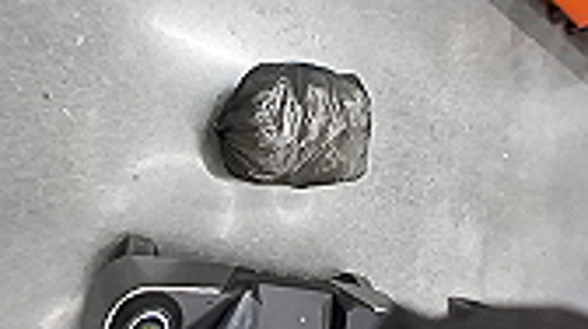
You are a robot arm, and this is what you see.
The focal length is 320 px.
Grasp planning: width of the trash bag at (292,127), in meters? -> Roughly 0.318m
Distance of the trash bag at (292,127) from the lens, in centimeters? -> Roughly 63.0cm
